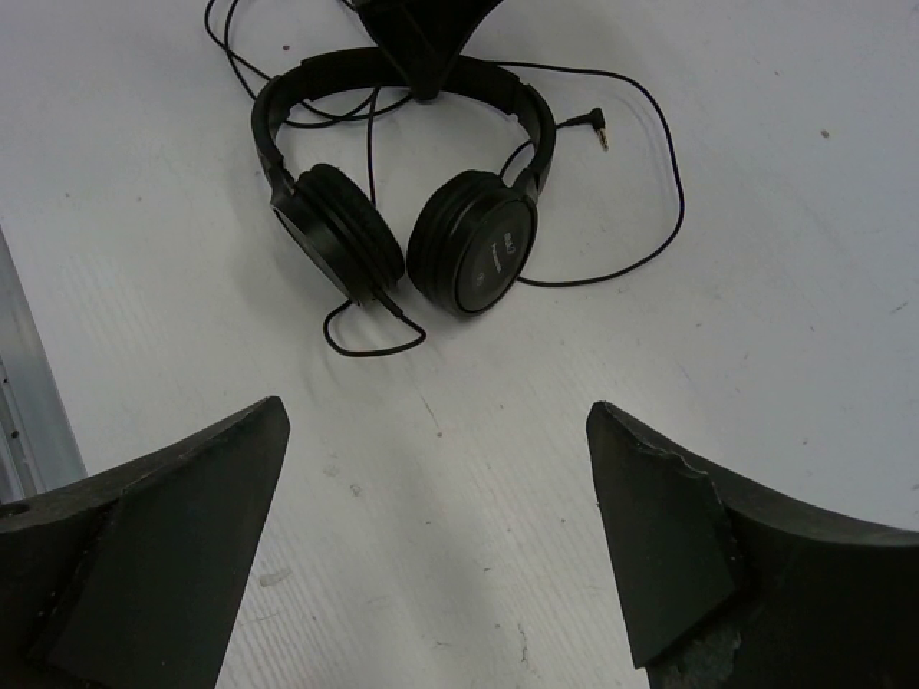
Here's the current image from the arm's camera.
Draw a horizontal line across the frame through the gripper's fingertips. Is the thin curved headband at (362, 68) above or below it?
above
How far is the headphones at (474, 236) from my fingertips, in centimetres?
12.2cm
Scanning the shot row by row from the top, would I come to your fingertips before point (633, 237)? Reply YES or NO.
NO
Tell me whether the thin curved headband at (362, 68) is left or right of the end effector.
left
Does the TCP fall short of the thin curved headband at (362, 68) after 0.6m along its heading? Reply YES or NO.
NO
